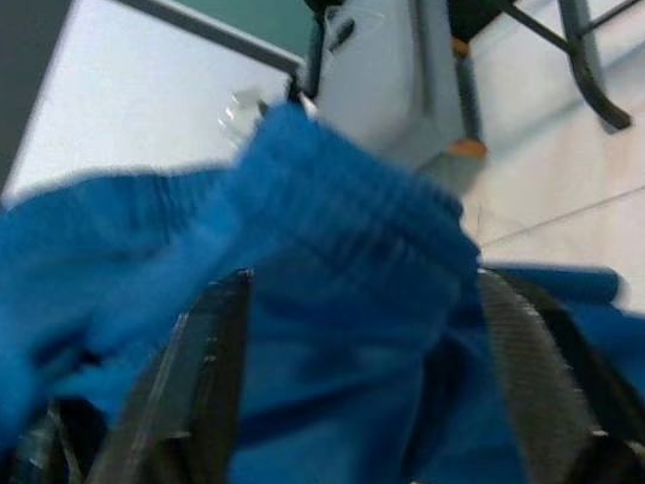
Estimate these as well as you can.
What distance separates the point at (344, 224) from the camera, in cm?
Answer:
Looks like 11.5 centimetres.
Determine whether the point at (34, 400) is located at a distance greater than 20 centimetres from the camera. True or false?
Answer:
false
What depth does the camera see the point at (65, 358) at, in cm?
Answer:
12.2 centimetres.
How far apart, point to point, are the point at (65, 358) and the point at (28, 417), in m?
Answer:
My estimate is 0.023 metres.
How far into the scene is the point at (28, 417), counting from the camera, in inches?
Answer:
I'd say 5.1 inches.
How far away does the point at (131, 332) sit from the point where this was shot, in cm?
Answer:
Depth: 12.0 centimetres.
